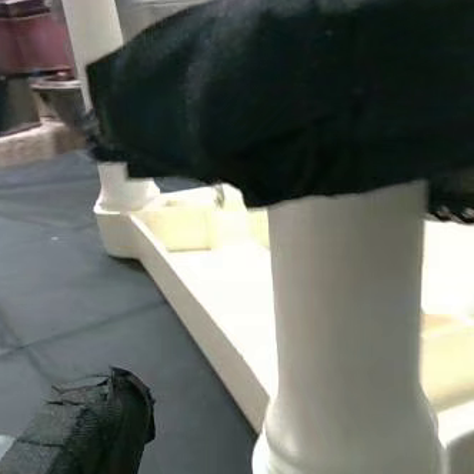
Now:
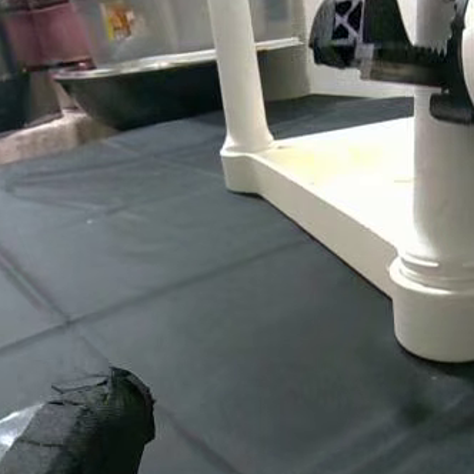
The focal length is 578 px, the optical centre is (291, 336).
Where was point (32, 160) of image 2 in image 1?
[4, 170]
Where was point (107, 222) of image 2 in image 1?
[73, 239]
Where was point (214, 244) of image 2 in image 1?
hidden
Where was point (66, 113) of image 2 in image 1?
[44, 122]
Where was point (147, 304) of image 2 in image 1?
[104, 331]
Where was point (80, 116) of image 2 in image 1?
[58, 125]
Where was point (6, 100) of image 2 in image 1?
out of view
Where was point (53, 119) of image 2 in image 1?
[31, 127]
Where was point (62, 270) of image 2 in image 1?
[20, 290]
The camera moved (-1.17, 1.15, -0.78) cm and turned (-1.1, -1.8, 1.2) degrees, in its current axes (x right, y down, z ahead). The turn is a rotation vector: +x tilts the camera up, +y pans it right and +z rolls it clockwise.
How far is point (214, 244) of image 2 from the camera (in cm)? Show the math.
In image 1: hidden, so can't triangulate
Depth by eye ≈ 41.1 cm
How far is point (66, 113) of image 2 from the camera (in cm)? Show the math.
In image 1: (44, 122)
Lens distortion: small
Corrected for the turn = (44, 122) rotated by (1.1, 1.8, -1.2) degrees = (59, 117)
Disparity in x = 59 - 66 = -7 px, too small to triangulate
Depth by eye ≈ 114.9 cm
